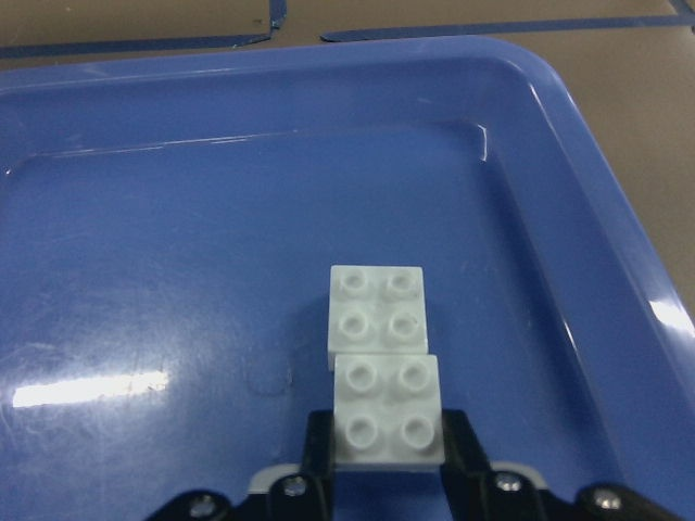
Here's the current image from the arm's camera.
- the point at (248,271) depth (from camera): 20 centimetres
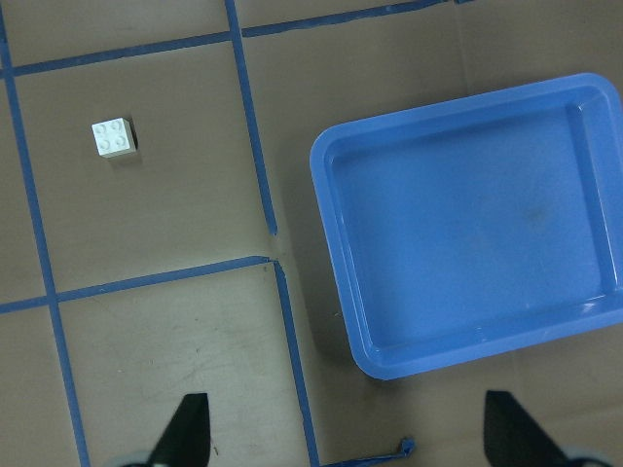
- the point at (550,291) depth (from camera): 50 centimetres
